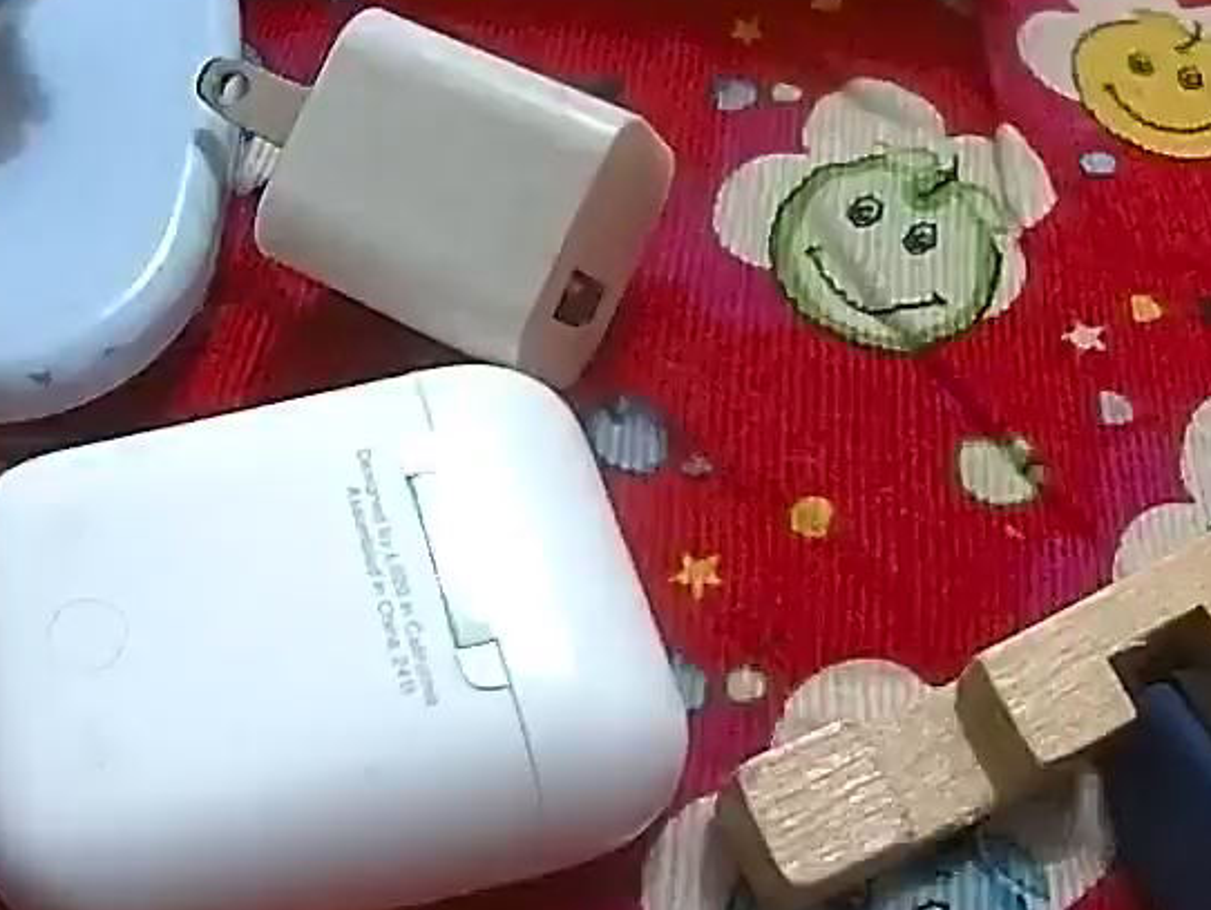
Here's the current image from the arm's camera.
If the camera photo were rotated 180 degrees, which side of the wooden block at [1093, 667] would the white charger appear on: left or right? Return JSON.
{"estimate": "right"}

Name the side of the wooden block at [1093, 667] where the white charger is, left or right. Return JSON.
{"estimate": "left"}

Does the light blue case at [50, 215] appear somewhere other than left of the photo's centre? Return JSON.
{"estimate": "no"}

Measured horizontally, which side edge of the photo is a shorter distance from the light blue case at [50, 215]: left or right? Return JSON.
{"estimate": "left"}

